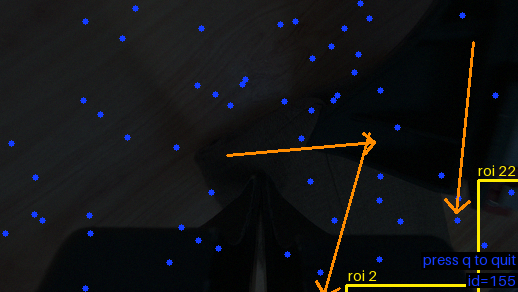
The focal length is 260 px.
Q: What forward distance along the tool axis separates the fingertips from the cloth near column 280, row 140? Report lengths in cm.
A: 1.7
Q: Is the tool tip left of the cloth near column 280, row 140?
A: Yes.
